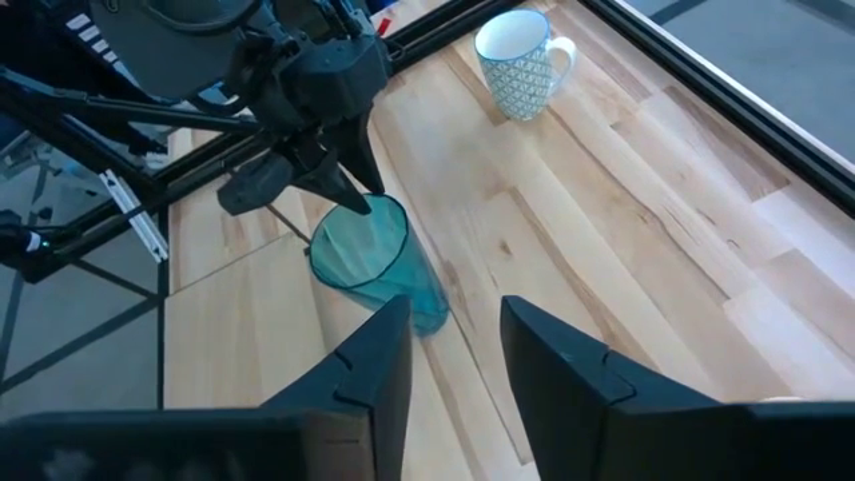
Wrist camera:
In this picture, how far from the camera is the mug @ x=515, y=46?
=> ~50.4 cm
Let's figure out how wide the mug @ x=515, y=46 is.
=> ~11.6 cm
